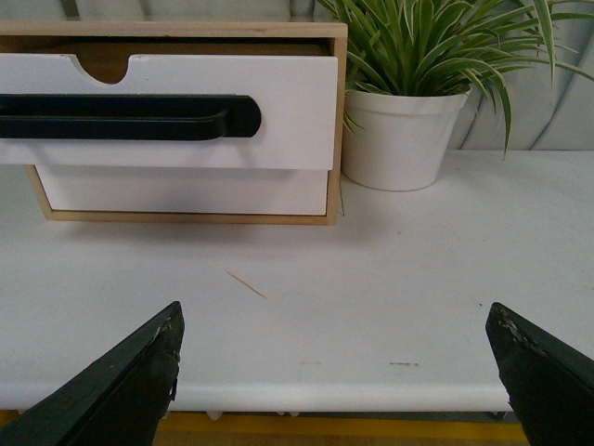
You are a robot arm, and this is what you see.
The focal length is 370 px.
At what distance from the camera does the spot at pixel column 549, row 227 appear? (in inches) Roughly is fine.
Depth: 17in.
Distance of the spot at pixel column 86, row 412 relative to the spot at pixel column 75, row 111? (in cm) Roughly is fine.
Around 26cm.
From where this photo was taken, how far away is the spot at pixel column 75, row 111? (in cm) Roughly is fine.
Maybe 26cm.
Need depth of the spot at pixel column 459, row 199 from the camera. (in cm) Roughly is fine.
The depth is 50cm.
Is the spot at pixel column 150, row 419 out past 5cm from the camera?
yes
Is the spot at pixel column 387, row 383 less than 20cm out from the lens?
no
